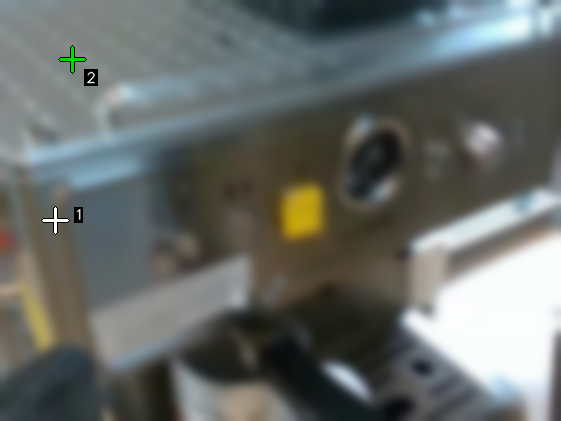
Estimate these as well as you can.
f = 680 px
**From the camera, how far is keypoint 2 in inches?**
Roughly 11.6in.

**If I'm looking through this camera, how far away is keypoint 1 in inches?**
Roughly 8.8in.

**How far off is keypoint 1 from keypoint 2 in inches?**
Roughly 3.8in.

